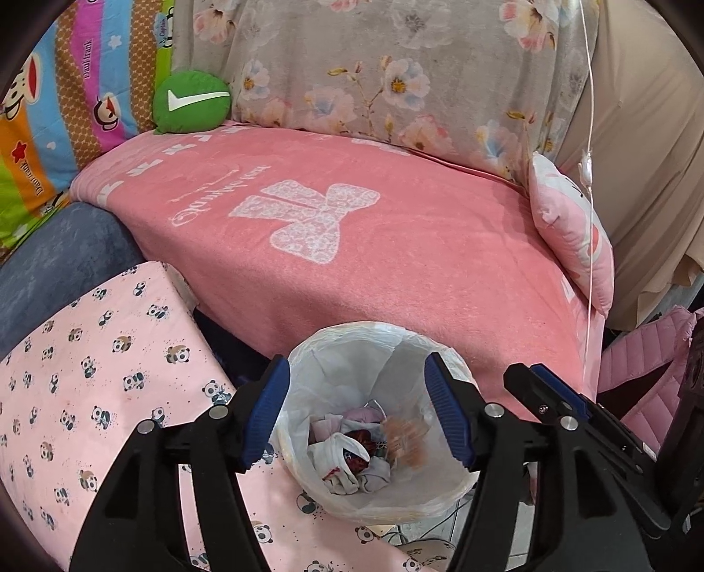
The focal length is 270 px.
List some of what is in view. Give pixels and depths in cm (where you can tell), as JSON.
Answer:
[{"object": "tan dotted scrunchie", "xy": [405, 445], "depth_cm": 40.6}, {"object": "green round cushion", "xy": [192, 101], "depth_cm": 72.4}, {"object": "pink blanket", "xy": [396, 247], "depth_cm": 43.4}, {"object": "white bag", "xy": [308, 352], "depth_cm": 30.4}, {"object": "panda-print sheet", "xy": [88, 352]}, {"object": "red thread", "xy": [332, 472]}]

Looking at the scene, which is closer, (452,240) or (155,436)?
(155,436)

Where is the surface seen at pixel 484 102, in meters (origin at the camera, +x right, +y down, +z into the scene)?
(0.375, -0.555, 0.602)

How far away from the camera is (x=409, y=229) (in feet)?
1.562

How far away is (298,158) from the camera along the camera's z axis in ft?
2.111

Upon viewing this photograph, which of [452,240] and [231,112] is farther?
[231,112]

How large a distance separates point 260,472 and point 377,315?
23.5cm

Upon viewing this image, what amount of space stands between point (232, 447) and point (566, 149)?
0.968m

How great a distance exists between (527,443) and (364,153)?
2.607 ft

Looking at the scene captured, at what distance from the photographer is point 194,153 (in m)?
0.612

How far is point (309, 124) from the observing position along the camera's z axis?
0.850 m

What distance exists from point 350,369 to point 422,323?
0.133 meters

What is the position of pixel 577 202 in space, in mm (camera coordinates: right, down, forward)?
(514, -202, 457)

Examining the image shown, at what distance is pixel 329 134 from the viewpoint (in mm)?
842

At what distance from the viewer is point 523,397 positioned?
0.125 meters

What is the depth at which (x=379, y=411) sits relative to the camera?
447mm

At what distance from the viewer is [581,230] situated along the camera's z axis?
436mm

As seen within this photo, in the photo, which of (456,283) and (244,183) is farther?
(244,183)
